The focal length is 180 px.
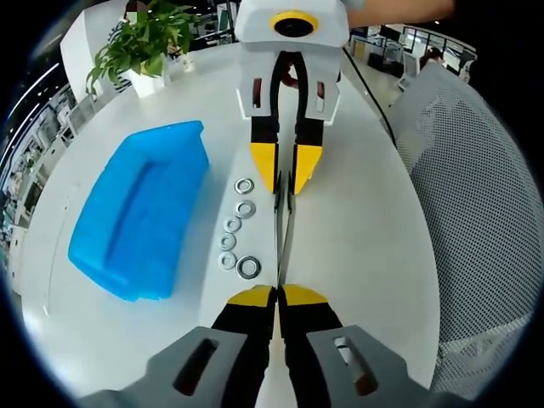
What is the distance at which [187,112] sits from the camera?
0.275 meters

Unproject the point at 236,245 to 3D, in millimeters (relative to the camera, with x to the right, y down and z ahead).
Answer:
(-31, 33, 141)

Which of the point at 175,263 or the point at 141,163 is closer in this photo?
the point at 175,263

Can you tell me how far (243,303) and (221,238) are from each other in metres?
0.074

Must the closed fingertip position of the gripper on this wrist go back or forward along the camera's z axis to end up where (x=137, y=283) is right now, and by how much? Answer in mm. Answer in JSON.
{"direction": "back", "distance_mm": 39}

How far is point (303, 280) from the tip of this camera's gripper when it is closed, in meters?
0.019

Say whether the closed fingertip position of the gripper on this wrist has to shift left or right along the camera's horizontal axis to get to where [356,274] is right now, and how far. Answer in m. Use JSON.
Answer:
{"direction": "right", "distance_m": 0.061}

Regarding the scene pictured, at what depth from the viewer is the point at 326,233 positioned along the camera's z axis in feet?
0.474

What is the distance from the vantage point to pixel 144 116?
30.2cm

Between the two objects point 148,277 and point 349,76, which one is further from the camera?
point 349,76

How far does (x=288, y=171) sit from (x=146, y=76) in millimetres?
581

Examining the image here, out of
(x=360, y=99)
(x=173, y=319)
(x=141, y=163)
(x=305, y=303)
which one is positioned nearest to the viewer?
(x=305, y=303)

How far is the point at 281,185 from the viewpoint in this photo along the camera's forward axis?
172mm

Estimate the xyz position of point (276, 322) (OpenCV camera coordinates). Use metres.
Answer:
(0.001, 0.087, 0.111)

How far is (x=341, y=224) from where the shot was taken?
148mm

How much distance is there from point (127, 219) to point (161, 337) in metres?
0.132

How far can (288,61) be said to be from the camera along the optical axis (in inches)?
4.84

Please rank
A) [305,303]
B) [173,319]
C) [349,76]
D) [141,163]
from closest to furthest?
[305,303] → [173,319] → [141,163] → [349,76]

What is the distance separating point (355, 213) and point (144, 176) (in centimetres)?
24.9

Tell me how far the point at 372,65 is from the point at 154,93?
16.488 feet

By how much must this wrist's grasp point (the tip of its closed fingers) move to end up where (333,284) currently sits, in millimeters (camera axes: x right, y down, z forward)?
(41, 2, 6)

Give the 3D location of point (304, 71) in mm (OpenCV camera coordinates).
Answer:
(24, -105, 113)

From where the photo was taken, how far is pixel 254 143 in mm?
138

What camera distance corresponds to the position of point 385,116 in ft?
0.791

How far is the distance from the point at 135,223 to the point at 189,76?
1.829ft

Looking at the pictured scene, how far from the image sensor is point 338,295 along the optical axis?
0.381ft
